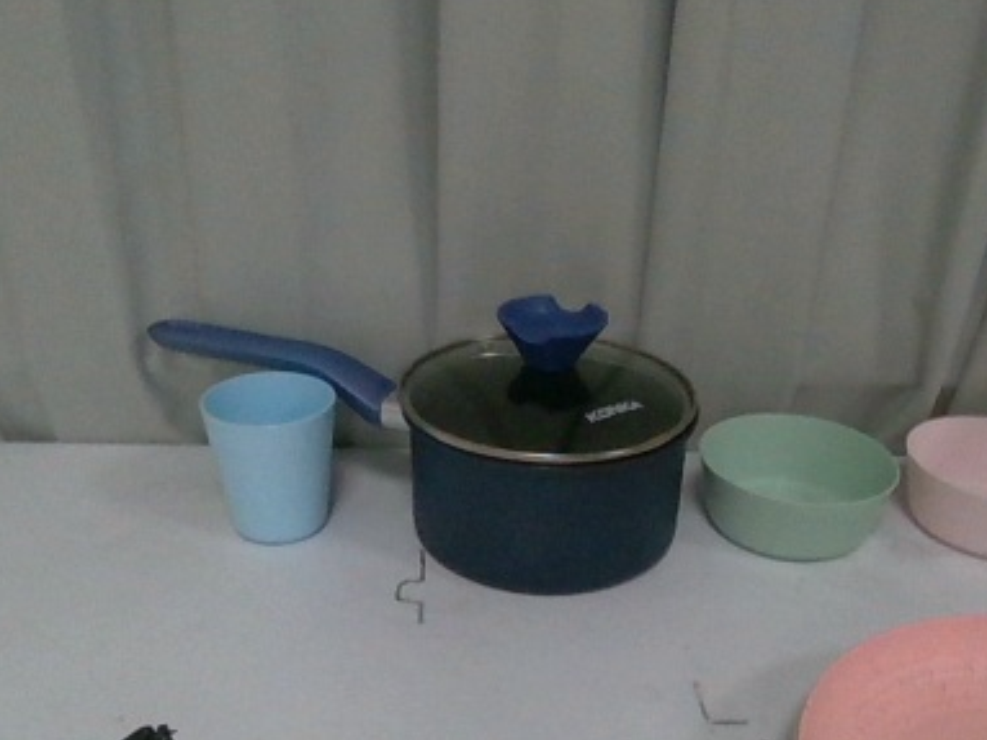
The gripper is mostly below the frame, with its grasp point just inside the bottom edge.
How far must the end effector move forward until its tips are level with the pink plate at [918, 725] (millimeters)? I'd say 280 millimeters.
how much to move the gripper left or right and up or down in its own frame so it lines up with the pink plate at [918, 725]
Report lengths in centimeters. Shift 18.8 centimeters to the right and 24.5 centimeters down.
